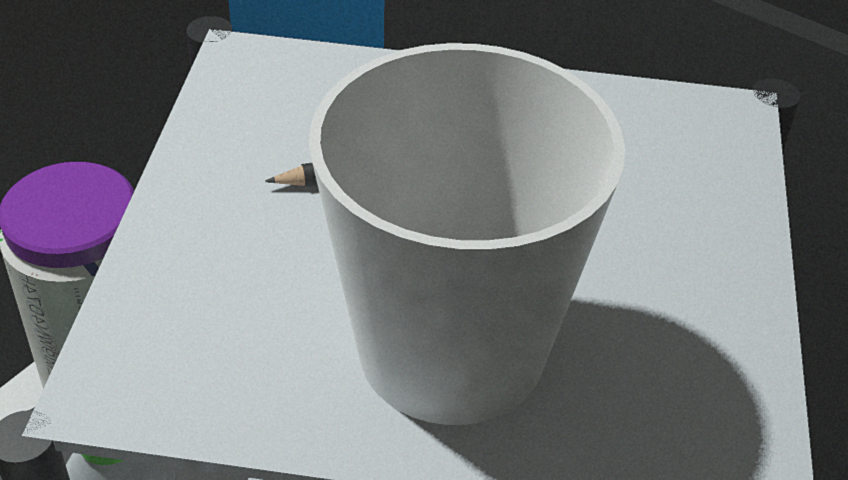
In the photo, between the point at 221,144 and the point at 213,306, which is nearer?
the point at 213,306

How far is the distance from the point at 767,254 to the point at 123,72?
2023mm

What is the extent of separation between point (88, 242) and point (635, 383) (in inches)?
14.24

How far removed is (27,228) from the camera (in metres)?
0.659

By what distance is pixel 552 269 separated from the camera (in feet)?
1.062

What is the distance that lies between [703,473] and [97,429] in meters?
0.183

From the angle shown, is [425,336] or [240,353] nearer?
[425,336]

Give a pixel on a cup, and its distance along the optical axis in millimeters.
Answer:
[461,180], 391 millimeters

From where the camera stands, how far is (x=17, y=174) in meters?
2.102

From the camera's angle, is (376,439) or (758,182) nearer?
(376,439)

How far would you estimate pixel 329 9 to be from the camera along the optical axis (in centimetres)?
218.1

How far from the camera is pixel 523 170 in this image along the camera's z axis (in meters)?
0.381

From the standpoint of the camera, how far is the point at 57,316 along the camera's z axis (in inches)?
26.80

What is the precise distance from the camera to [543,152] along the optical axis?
1.224 feet

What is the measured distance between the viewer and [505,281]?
31.8 cm

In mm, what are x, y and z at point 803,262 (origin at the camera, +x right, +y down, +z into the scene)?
(260, 15, 845)

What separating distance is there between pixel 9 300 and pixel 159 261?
1577mm

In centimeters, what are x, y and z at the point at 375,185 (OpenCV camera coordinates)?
(-1.5, -1.7, 37.9)
